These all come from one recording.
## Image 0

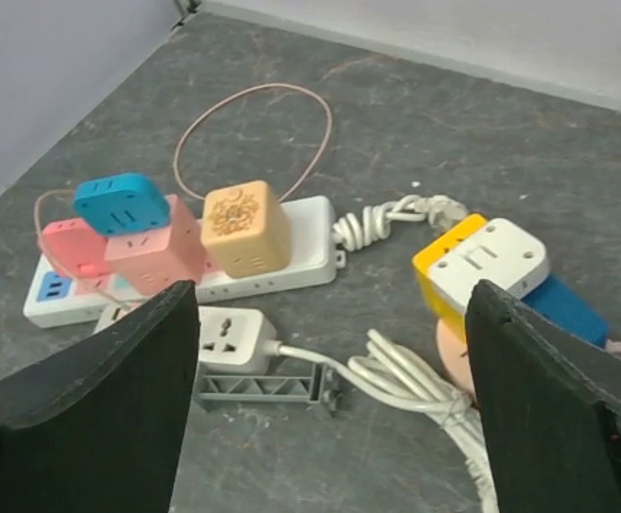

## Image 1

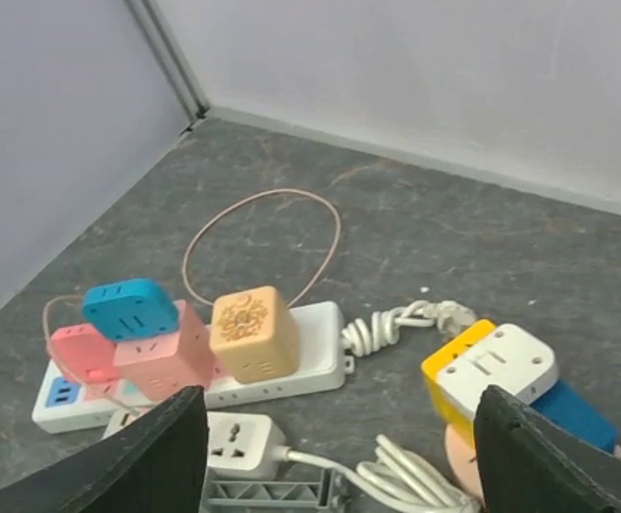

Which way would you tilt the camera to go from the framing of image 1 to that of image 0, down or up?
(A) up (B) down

B

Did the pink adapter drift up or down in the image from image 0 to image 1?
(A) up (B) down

B

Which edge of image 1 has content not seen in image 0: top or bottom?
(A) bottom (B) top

B

